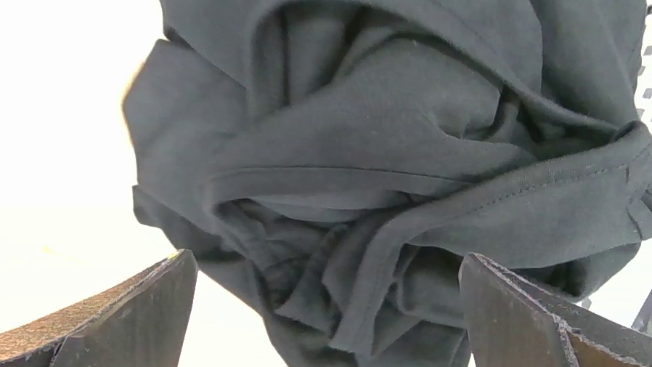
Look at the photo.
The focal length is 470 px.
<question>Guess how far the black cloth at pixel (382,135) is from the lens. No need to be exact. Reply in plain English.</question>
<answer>Along the camera's viewing axis, the black cloth at pixel (382,135) is 154 mm out.</answer>
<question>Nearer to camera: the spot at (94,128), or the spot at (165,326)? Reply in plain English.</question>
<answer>Of the spot at (94,128) and the spot at (165,326), nearest the camera position is the spot at (165,326).</answer>
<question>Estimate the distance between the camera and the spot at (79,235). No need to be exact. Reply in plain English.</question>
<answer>The spot at (79,235) appears at a camera distance of 410 mm.</answer>
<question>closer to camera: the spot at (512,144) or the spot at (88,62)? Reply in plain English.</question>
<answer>Weighing the spot at (512,144) against the spot at (88,62) for camera distance, the nearer is the spot at (512,144).</answer>
